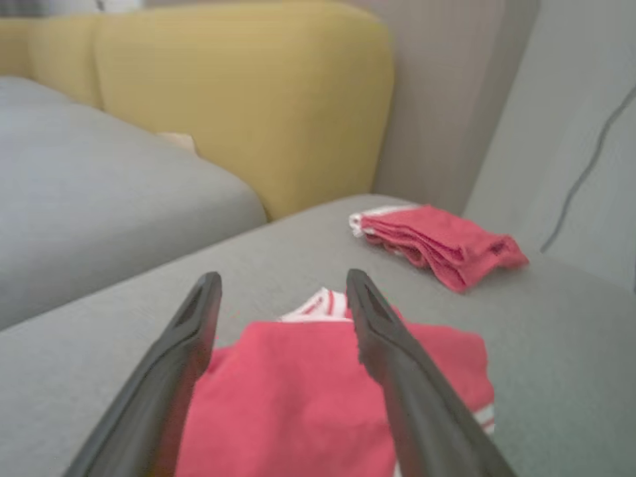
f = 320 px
Estimate how far from the lens the surface at column 375, row 339 is.
3.1 in
Judging by depth only, is the surface at column 281, row 43 nearer to the viewer than the surface at column 272, row 444? Answer yes or no.
no
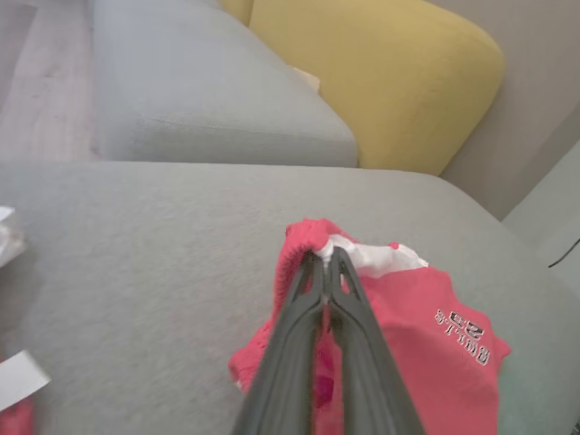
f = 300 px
Estimate how far from the lens the surface at column 410, row 41 is.
27.8 in
Judging by depth only, is the surface at column 228, row 85 nearer to the viewer than the surface at column 323, row 249? Answer yes or no.
no
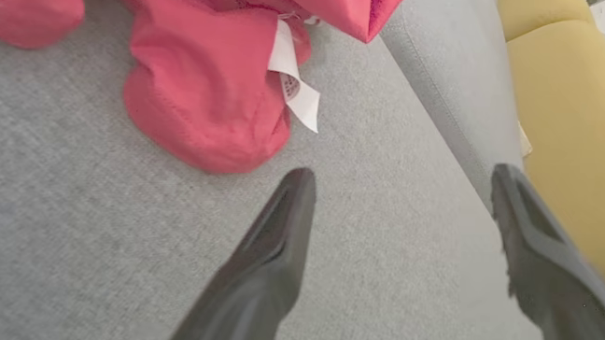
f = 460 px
Estimate how far from the lens the surface at column 494, row 140 is.
30.9 in
Judging by depth only, is the surface at column 477, row 25 nearer to the viewer than the surface at column 112, row 232? Answer yes or no.
no
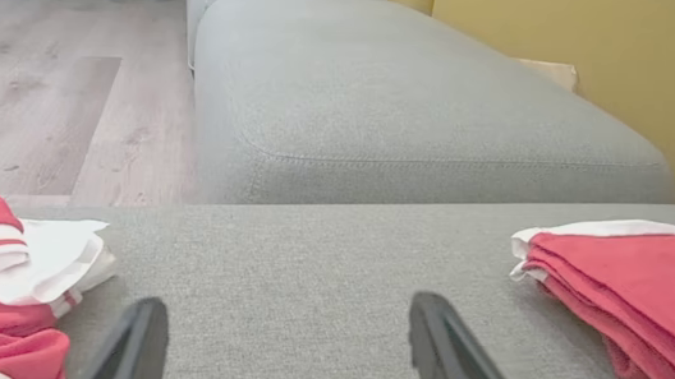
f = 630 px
Estimate how far from the lens the surface at column 504, row 49 is.
53.1 in
Judging by depth only, is the surface at column 209, row 213 nearer to the viewer than the surface at column 189, row 273? Answer yes or no.
no
